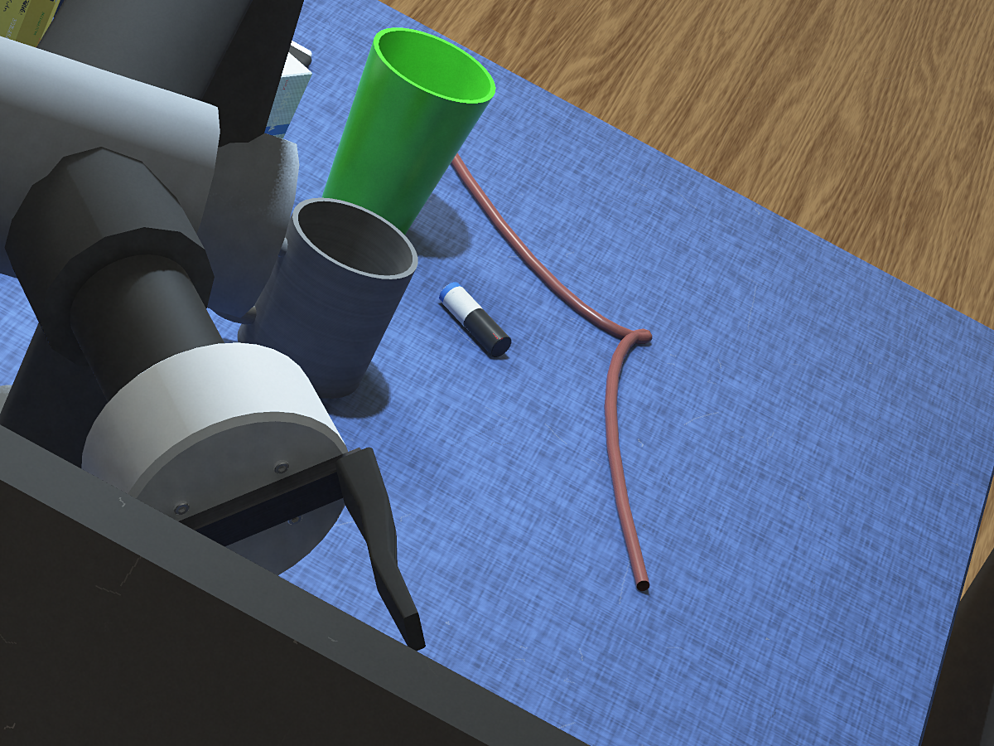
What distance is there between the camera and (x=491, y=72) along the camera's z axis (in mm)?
2039

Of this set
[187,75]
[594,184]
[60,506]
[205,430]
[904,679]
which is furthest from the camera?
[594,184]

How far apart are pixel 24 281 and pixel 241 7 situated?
0.588 feet

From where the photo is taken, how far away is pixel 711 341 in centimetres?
186.2

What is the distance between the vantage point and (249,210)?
1331mm

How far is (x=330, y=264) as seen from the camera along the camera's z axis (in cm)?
158.6

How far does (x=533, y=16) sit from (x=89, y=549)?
3.03 m

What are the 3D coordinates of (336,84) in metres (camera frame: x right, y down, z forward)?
(-0.098, -0.176, 1.930)

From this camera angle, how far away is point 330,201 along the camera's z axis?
5.369 ft

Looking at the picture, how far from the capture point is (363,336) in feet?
5.29

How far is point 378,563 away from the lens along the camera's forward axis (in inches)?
38.35

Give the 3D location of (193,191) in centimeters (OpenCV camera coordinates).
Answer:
(-10.5, -6.3, 109.6)

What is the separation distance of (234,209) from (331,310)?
0.27 metres

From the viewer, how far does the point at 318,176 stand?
1.82 m

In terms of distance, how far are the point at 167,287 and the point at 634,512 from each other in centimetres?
65.0

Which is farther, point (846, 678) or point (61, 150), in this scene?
point (846, 678)

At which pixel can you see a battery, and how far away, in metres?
[475,319], 1.740 metres

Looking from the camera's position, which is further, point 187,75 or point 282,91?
point 282,91
